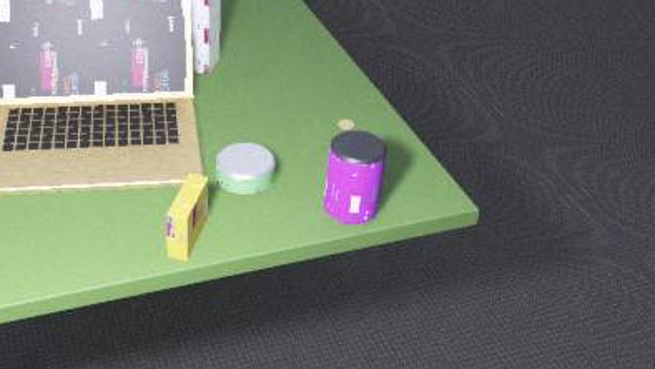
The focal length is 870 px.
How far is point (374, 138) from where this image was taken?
1.180 metres

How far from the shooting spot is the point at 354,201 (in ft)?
3.869

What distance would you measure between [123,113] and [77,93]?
88mm

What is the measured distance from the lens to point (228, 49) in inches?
60.86

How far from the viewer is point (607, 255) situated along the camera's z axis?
231.1 cm

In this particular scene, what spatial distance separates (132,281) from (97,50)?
1.443 feet

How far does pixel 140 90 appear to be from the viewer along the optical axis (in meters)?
1.374

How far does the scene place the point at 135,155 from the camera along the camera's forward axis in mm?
1262

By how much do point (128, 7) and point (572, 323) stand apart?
1.295 meters

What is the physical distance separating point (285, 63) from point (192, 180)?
1.474 ft

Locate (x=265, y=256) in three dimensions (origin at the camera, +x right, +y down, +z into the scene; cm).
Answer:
(-8.2, 9.4, 115.4)

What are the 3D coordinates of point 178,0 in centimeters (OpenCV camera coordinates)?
(-23.5, -29.2, 136.0)

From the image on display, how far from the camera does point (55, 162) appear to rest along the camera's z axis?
1.232m

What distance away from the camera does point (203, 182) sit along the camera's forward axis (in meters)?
1.134
